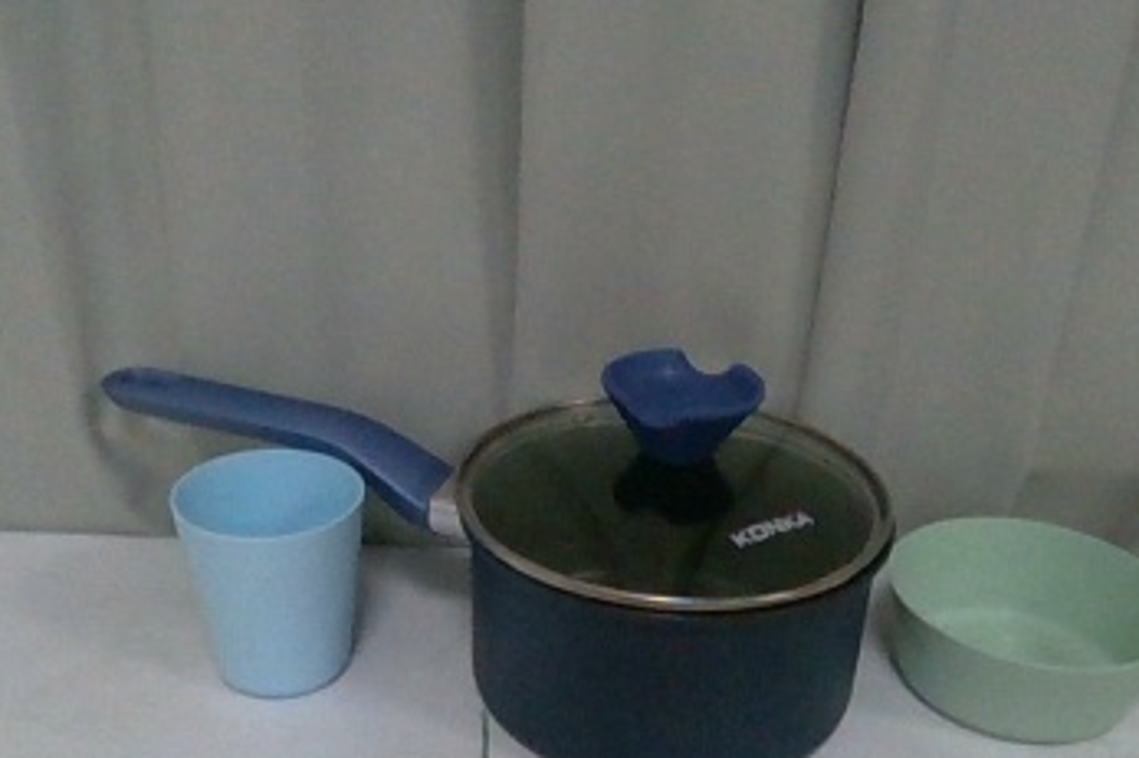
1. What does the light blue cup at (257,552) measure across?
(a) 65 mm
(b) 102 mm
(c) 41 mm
a
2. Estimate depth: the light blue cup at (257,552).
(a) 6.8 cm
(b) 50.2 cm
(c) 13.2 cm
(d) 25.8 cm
b
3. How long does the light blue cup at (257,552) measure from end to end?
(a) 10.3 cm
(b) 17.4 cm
a
